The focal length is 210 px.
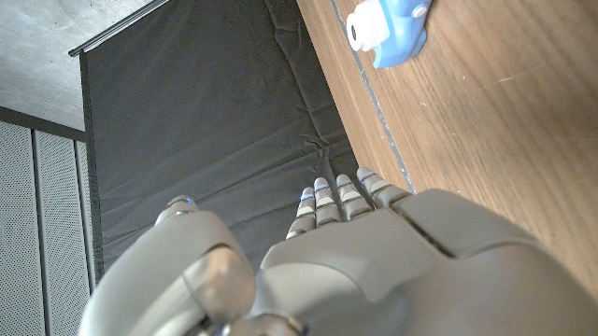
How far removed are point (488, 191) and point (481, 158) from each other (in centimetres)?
2.6

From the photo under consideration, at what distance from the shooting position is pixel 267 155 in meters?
0.61

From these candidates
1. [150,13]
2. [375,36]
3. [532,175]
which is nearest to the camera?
[532,175]

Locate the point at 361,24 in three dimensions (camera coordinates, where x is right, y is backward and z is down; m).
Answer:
(0.056, -0.174, -0.114)

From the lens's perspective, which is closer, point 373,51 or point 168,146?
point 373,51

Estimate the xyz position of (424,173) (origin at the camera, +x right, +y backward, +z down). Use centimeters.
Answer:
(15.3, -24.5, -0.1)

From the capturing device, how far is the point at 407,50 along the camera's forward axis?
172 mm

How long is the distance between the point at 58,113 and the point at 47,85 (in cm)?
23.1

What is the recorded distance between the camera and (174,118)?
692mm

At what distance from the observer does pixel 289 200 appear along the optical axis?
572 mm

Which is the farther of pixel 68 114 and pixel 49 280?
pixel 68 114

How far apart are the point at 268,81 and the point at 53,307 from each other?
143.3 centimetres

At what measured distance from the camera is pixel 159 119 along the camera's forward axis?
703 millimetres

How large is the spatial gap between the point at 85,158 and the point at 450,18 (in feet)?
6.25

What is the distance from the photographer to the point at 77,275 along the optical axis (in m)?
1.13

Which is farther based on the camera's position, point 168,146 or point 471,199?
point 168,146

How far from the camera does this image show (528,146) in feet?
0.39

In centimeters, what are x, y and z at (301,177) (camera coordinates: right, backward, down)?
(1.9, -57.6, 1.1)

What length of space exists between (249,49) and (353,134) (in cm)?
45.1

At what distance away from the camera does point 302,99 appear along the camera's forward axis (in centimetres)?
61.7

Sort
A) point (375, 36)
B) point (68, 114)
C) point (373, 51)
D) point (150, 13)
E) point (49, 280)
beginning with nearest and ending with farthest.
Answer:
point (375, 36) → point (373, 51) → point (150, 13) → point (49, 280) → point (68, 114)

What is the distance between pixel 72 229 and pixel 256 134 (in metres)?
1.33

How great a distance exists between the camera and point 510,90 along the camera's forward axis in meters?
0.12
